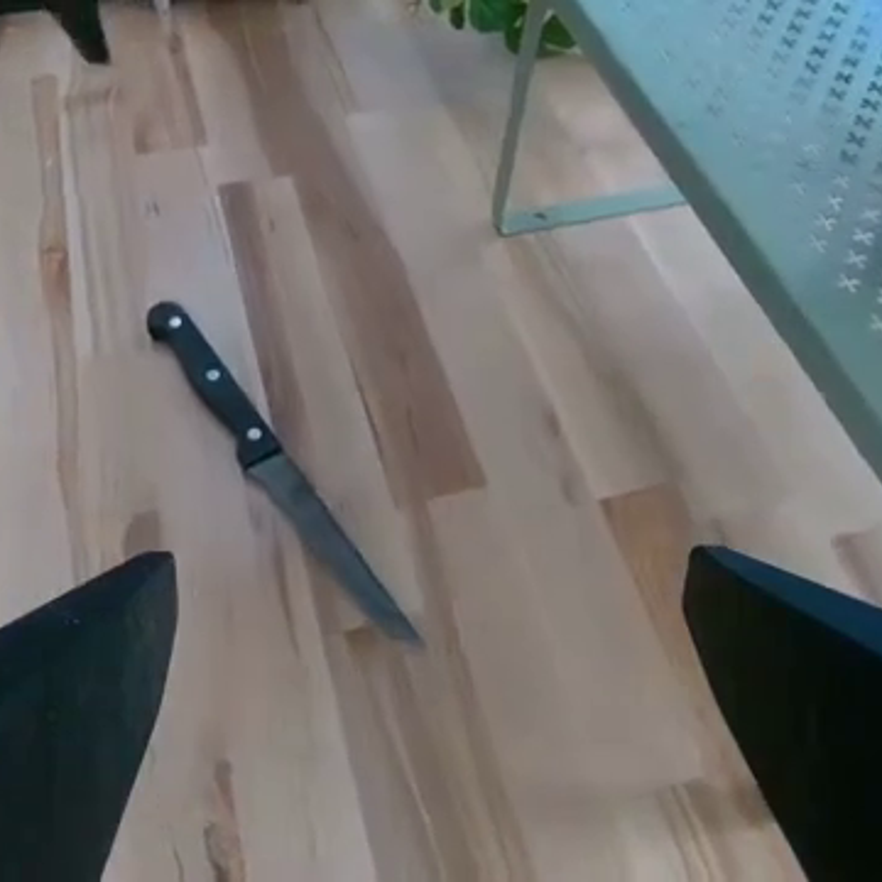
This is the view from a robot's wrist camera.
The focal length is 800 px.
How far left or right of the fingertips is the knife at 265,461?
left 2.3 inches

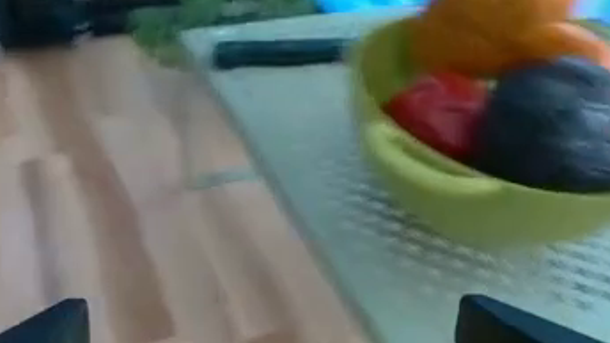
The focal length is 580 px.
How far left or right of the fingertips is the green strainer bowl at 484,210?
right 3.4 inches

